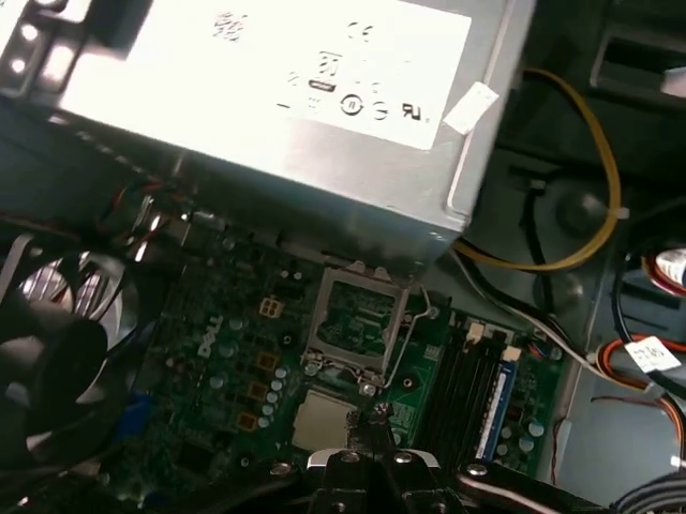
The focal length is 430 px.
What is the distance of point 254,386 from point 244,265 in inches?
2.88

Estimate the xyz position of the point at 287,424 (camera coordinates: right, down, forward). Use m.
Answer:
(-0.031, 0.094, 0.246)

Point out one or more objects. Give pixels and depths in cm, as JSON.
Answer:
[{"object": "black fan", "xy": [54, 322], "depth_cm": 15.6}, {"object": "grey power supply", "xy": [280, 75], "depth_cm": 12.5}]

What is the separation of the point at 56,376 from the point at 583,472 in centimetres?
27.1

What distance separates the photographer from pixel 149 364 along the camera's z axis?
25.8cm

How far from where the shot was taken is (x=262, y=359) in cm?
25.1

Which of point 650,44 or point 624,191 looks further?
point 624,191

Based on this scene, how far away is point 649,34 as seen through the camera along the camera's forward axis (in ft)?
0.389

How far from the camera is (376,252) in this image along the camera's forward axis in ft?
0.645

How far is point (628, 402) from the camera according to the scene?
24.4cm

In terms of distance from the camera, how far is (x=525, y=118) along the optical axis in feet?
0.752

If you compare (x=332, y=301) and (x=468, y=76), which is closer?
(x=468, y=76)

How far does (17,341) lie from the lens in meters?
0.145

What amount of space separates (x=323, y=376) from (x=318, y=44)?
0.181m

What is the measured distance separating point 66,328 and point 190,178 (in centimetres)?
7.4

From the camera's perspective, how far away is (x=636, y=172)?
241 millimetres

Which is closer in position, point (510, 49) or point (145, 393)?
point (510, 49)

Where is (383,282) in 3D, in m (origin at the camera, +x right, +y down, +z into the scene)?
(0.024, 0.011, 0.242)
